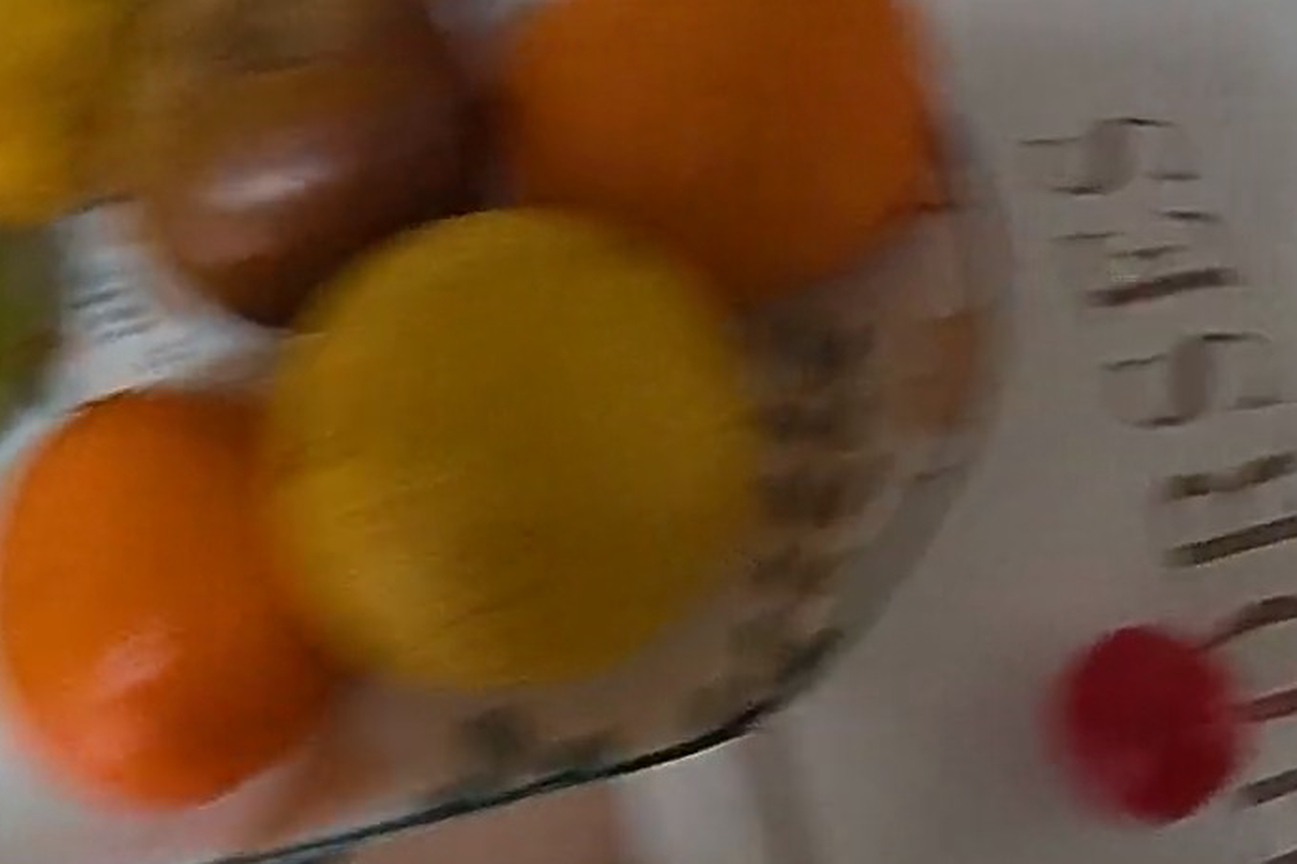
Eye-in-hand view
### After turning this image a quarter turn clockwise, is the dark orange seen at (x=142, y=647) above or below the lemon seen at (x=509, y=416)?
above

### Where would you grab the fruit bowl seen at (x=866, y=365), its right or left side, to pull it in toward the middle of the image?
left

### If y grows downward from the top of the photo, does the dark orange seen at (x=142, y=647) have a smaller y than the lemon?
no

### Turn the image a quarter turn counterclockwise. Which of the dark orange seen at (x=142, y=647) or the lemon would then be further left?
the lemon

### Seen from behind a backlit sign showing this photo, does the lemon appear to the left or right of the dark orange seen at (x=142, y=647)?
left

